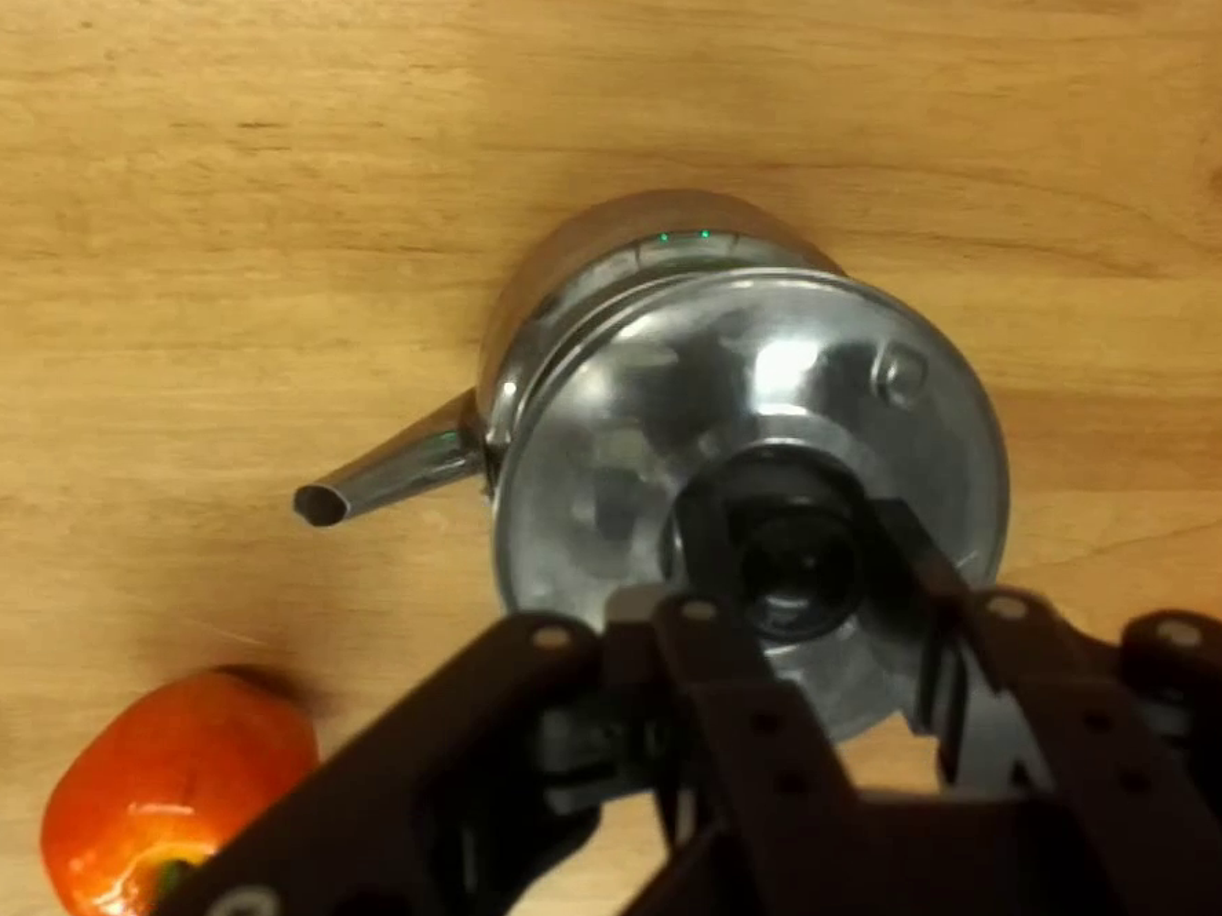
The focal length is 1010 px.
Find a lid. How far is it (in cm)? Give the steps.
Location: (740, 360)
Endpoints: (503, 466), (992, 412)
Apparent size = √((992 − 503)² + (466 − 412)²) = 492 px
Real size ≈ 8.8 cm
Distance from the camera = focal length × real size / apparent size = 1010 × 8.8 / 492 = 18.1 cm
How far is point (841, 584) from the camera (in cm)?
16.3
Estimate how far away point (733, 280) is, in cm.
16.7
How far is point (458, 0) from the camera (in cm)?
27.2
